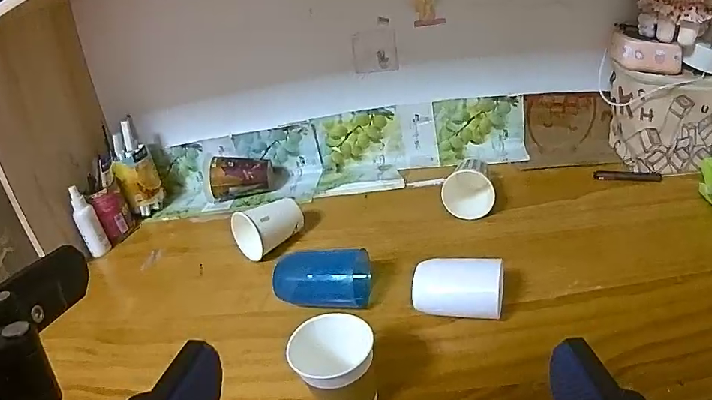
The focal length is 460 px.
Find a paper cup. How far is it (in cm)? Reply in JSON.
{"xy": [265, 227], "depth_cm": 59.4}
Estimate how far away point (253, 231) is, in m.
0.591
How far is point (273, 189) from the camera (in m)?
0.791
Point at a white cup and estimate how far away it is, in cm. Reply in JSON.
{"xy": [458, 288], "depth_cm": 44.8}
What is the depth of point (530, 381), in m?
0.390
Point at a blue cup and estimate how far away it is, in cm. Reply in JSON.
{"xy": [320, 278], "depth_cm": 48.8}
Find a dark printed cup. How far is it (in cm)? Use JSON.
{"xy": [241, 178], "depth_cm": 75.0}
